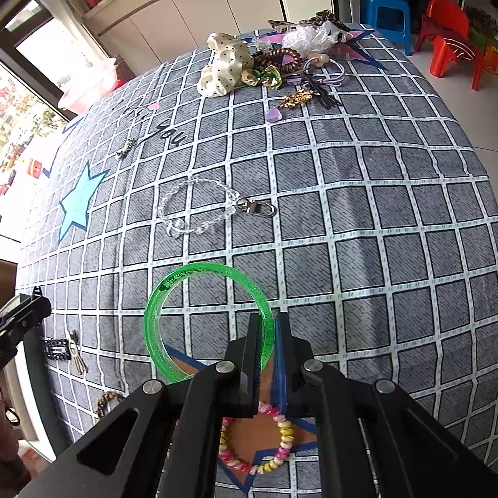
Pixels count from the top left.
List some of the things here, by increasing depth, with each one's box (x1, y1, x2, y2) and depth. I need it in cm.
1. colorful beaded bracelet: [218, 402, 294, 475], 14.4 cm
2. brown coil hair tie: [96, 392, 124, 420], 17.9 cm
3. clear beaded keychain: [158, 177, 277, 238], 20.0 cm
4. black hair clip: [305, 72, 342, 110], 20.3 cm
5. gold hair clip: [278, 89, 314, 108], 20.4 cm

